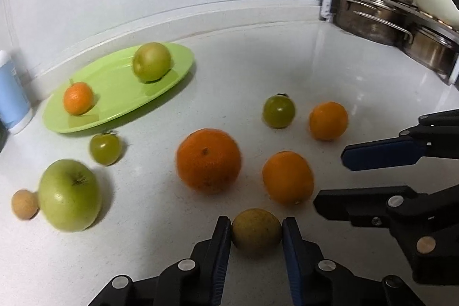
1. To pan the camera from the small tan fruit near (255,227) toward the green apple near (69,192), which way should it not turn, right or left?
Right
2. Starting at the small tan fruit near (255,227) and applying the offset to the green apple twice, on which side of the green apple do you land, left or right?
Left
